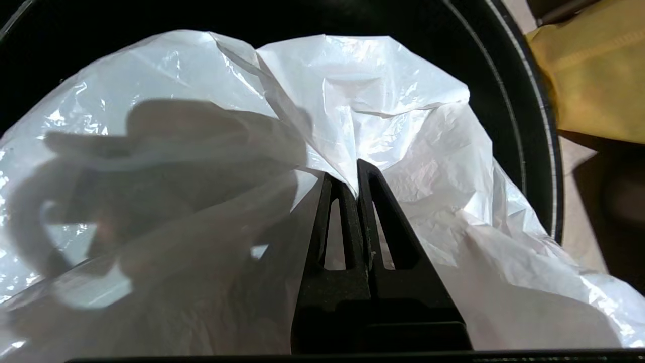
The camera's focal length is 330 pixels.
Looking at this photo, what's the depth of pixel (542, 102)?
roughly 0.159 m
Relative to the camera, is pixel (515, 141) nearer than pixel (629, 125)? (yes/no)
yes
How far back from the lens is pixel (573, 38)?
roughly 0.429 m
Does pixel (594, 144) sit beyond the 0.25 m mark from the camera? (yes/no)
yes
